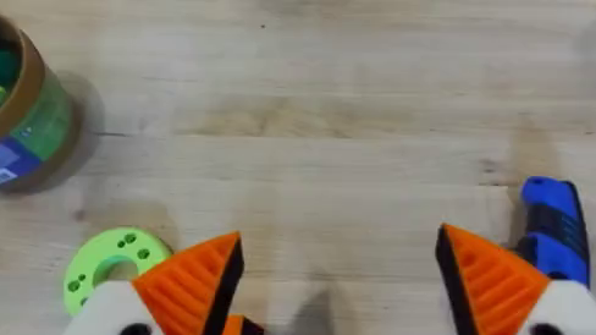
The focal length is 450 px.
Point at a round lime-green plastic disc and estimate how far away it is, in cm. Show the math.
Pixel: (120, 245)
Edge pixels: (63, 288), (151, 235)
Apparent span = sqrt((151 - 63)**2 + (288 - 235)**2) = 103 px
Real span ~ 8.1 cm
Distance = focal length * real span / apparent span = 450 * 8.1 / 103 = 35.4 cm
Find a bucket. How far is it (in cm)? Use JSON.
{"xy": [14, 148], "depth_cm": 35.9}
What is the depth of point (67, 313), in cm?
37.8
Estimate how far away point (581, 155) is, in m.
0.411
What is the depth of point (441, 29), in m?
0.463
